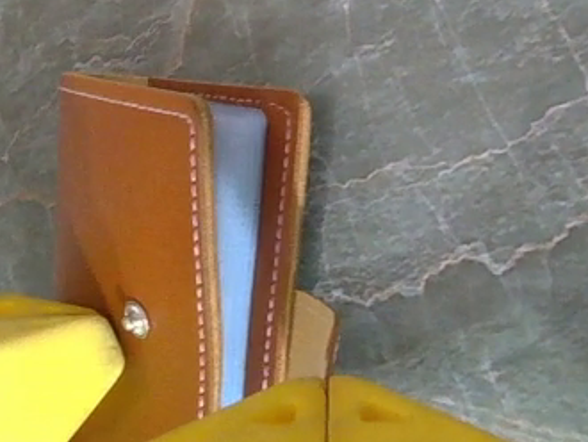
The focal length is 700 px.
How far back from the lens is the spot at pixel x=98, y=161 (centimetres)? Round it. Leave out the unit.
16
Compare the depth of the spot at pixel x=129, y=375 and the spot at pixel x=524, y=73; which is closer to the camera?
spot at pixel x=524, y=73
Find the distance between the spot at pixel x=524, y=73 and the spot at pixel x=359, y=141. (Unit: centimetres) Round it. Leave out the unit.
4
